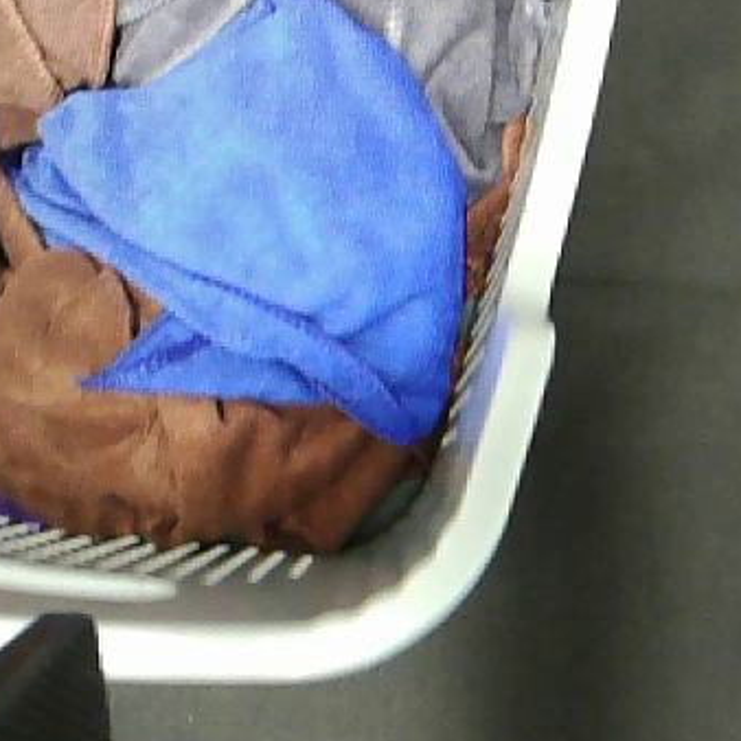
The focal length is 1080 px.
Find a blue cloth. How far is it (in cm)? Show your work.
Pixel: (268, 204)
Edge pixels: (29, 149), (462, 230)
Span in pixels = √((462 - 29)² + (230 - 149)²) = 441 px
Real span ≈ 15.6 cm
Distance = focal length · real span / span in pixels = 1080 · 15.6 / 441 = 38.2 cm
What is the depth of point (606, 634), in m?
0.401
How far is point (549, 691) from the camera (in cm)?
39.9
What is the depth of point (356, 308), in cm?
34.5
